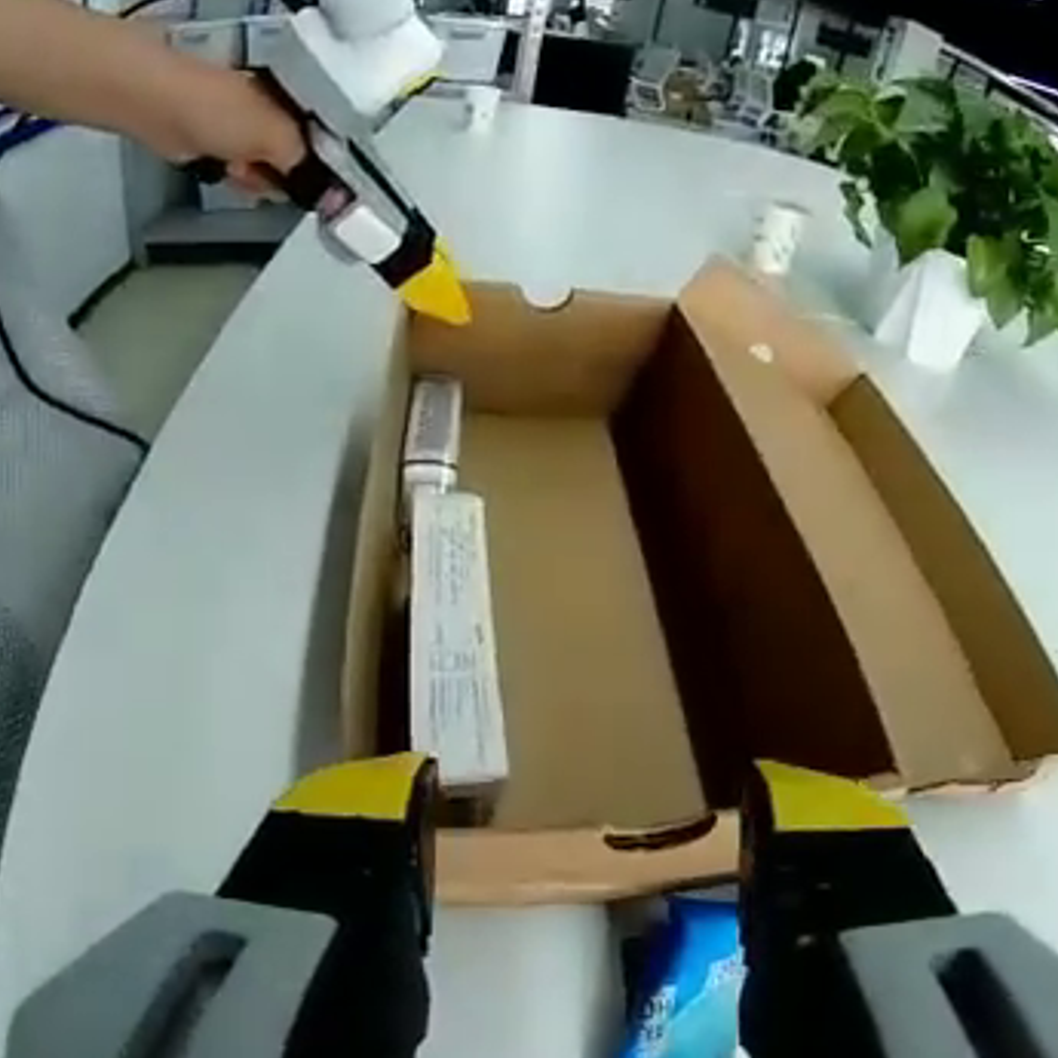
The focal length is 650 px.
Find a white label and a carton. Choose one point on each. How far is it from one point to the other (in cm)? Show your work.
White label: pixel (452, 630), depth ≈ 20.0 cm
Carton: pixel (737, 575), depth ≈ 26.3 cm
Difference in the image plane ≈ 10.6 cm
Depth difference = 26.3 − 20.0 = 6.3 cm
Straight-line distance = √(difference in the image plane² + depth difference²) = √(10.6² + 6.3²) = 12.3 cm
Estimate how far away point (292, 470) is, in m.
0.33
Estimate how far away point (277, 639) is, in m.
0.25
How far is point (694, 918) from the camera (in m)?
0.15
